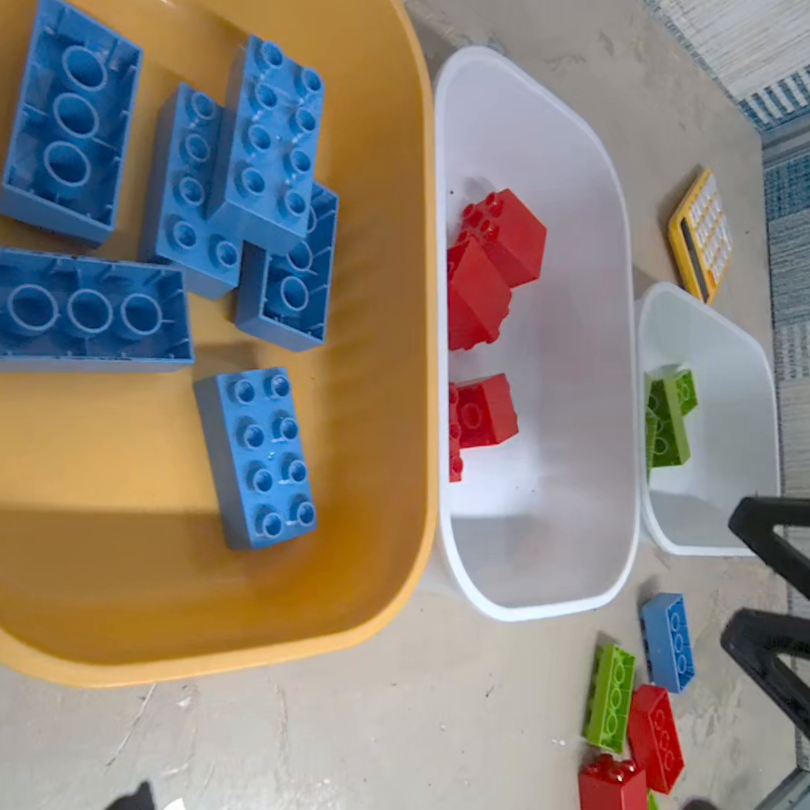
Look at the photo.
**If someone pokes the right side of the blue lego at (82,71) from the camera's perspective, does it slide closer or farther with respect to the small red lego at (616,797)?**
Farther

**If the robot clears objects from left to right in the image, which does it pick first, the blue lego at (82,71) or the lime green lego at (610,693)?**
The blue lego

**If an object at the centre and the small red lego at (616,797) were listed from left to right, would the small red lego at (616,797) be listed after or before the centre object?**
After

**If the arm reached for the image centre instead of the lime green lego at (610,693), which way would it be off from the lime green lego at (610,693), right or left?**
Left

